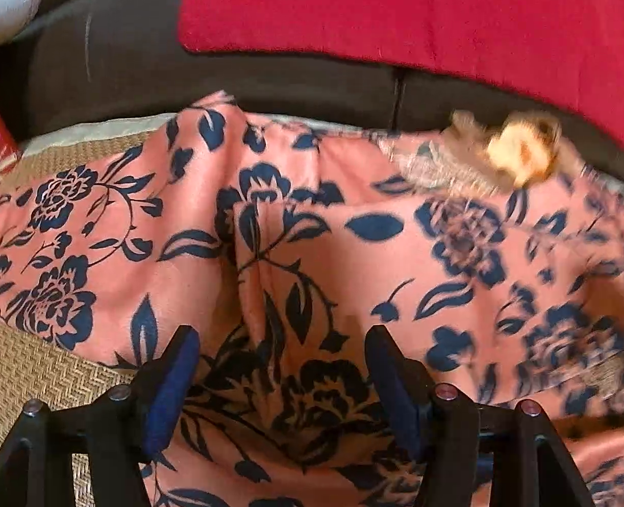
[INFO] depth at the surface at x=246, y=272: 155 mm
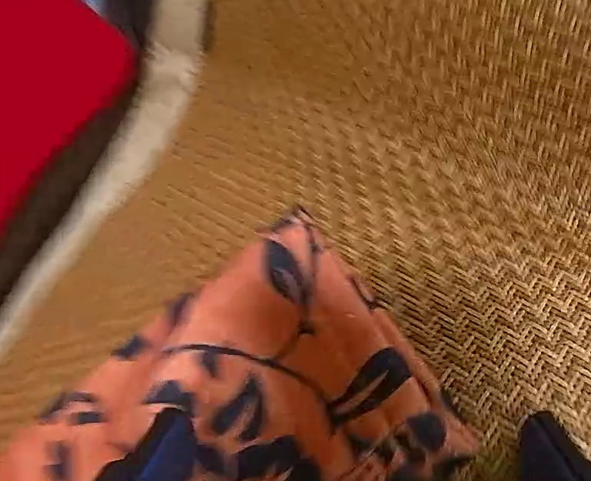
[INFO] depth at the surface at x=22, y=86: 295 mm
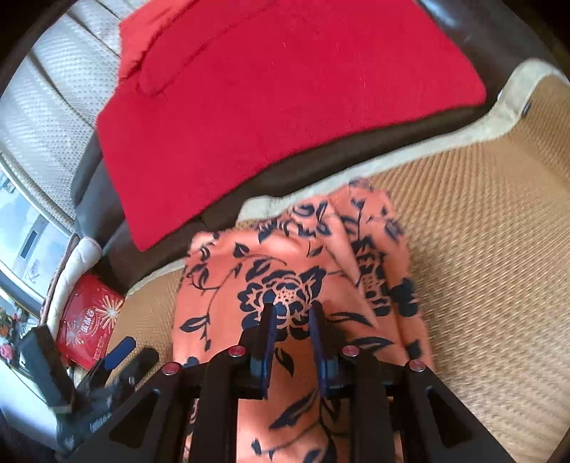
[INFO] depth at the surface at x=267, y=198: 370 mm
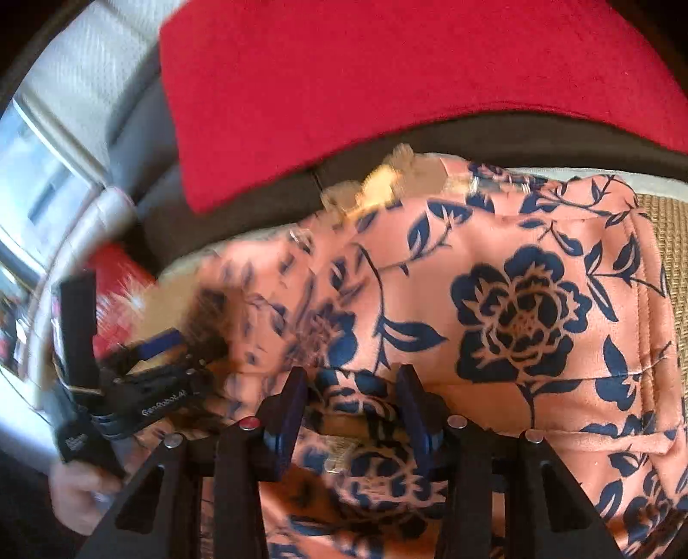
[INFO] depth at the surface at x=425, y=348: 123 mm
